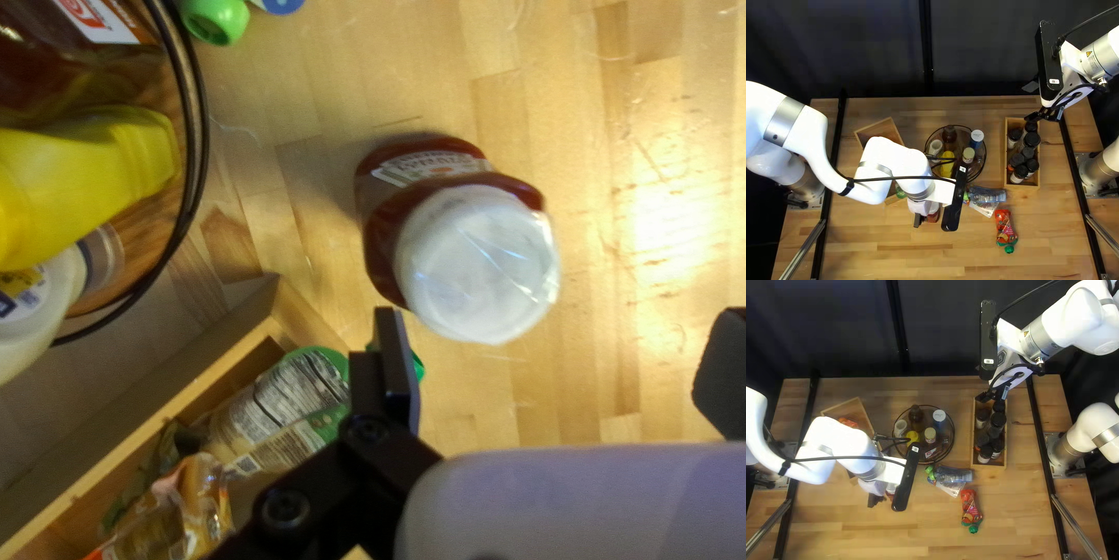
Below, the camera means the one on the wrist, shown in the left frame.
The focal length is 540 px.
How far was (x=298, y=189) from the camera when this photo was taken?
0.314 meters

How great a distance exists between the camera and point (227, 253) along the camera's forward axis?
32.5cm

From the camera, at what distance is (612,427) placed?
39.1 cm

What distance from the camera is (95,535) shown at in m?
0.384

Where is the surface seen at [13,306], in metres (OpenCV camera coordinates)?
(-0.130, 0.009, 0.188)

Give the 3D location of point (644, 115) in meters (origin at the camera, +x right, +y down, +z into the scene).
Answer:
(0.150, -0.091, 0.315)

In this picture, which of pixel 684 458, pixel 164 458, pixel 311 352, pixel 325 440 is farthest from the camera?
pixel 164 458

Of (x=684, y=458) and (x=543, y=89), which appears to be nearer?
(x=684, y=458)

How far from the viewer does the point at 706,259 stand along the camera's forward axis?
350 mm

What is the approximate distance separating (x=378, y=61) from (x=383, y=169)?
71 mm

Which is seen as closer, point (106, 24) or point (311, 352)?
point (106, 24)

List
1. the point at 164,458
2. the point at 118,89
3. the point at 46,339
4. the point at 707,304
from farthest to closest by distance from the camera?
the point at 707,304, the point at 164,458, the point at 118,89, the point at 46,339

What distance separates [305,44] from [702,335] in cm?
30.8

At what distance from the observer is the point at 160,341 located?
0.343m

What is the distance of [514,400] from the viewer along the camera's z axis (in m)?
0.377

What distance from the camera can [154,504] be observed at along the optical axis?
311 millimetres

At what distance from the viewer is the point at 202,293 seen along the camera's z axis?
33.3 cm

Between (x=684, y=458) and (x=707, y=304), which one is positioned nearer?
(x=684, y=458)

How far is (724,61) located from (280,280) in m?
0.271

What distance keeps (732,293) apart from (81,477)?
39.7 cm

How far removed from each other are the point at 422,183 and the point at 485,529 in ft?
0.515

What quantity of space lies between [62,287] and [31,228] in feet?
0.164

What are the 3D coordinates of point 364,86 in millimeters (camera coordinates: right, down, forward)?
(-5, -105, 298)
